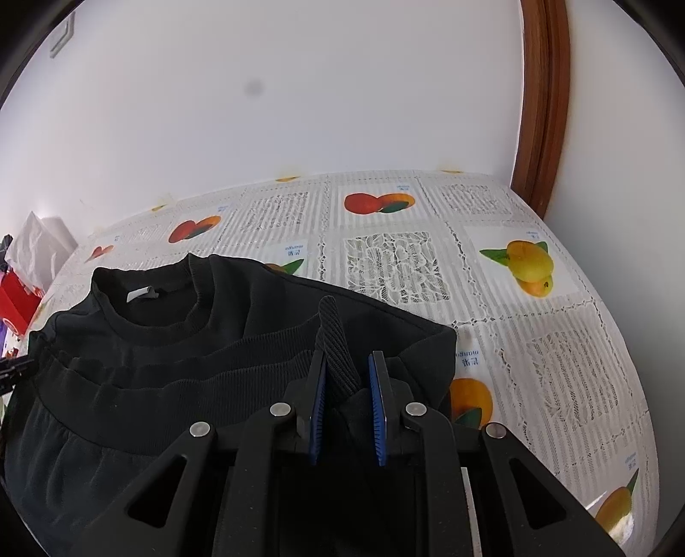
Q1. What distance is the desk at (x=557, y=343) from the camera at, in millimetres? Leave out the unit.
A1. 151

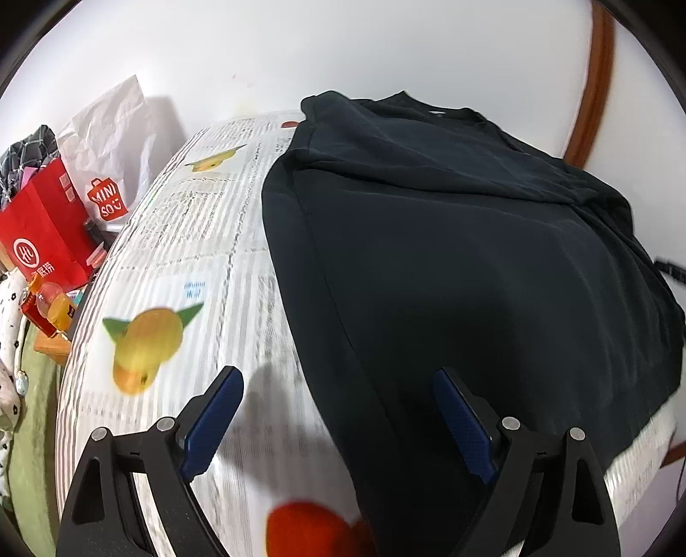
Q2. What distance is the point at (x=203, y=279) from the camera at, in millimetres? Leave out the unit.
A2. 161

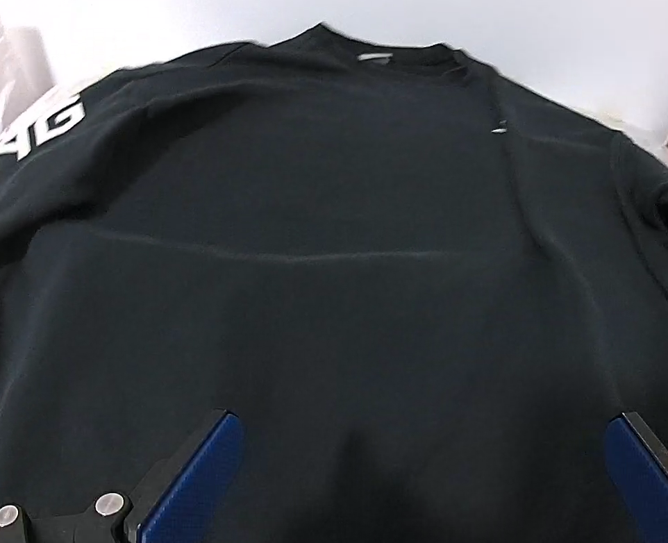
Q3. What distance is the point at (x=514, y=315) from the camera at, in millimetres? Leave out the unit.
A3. 201

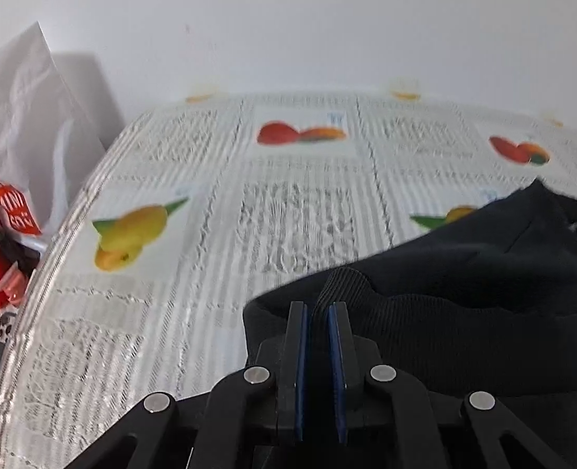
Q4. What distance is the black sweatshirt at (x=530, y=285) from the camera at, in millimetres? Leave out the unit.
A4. 143

